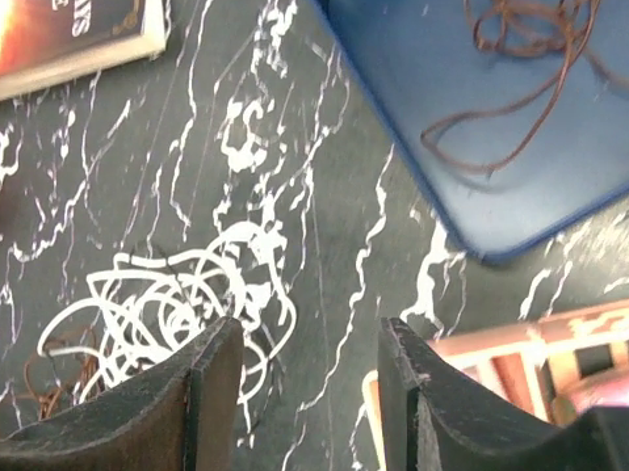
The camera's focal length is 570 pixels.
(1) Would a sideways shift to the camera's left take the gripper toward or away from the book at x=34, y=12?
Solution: Toward
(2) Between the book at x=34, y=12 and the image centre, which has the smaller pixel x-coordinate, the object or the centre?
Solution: The object
